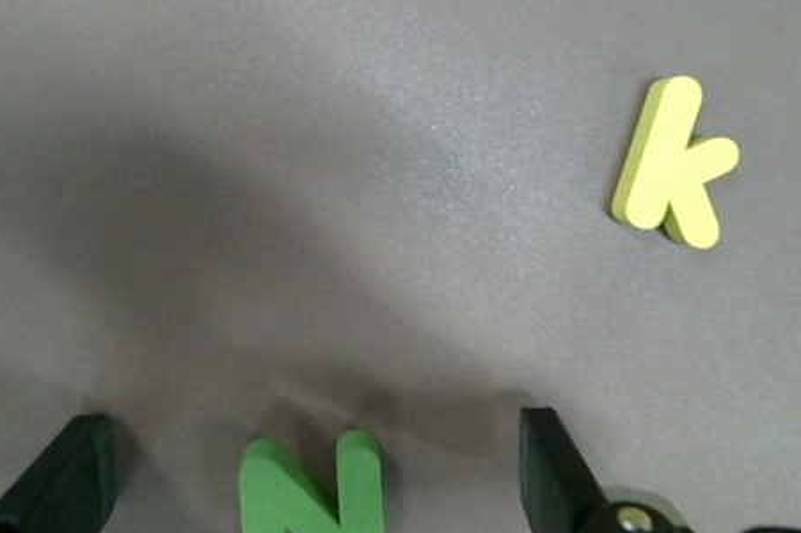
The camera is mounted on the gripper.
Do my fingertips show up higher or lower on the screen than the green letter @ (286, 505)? higher
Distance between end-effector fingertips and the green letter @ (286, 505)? roughly 26 millimetres
